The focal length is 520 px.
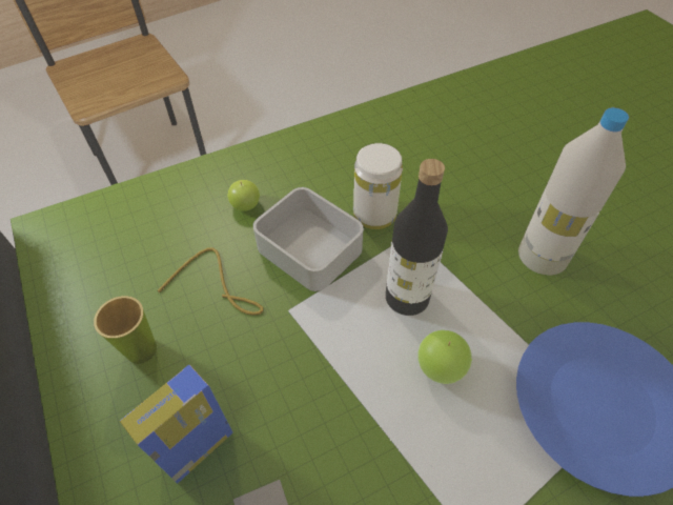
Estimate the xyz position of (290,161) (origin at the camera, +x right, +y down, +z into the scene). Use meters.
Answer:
(-0.096, -0.191, 1.088)

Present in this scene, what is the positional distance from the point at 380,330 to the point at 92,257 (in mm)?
538

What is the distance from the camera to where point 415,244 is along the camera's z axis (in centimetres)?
71.1

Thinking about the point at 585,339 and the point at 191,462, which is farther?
the point at 585,339

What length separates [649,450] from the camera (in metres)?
0.722

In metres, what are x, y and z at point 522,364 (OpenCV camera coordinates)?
(0.282, 0.170, 0.787)

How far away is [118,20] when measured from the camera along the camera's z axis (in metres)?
2.027

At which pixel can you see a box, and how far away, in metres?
(179, 424), 0.612 metres

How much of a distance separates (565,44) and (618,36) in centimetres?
15.6

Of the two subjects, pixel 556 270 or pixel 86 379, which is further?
pixel 556 270

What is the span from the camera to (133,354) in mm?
779

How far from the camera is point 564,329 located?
82.4 cm

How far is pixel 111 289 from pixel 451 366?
58.4 cm

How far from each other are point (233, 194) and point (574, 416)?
2.214 ft

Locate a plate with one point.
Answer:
(600,406)

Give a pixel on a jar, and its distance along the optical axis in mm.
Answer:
(376, 185), 875 mm

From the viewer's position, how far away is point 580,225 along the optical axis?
0.803 m

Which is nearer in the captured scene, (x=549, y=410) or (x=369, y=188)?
(x=549, y=410)

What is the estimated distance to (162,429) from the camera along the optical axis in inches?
23.21

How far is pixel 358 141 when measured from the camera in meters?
1.124
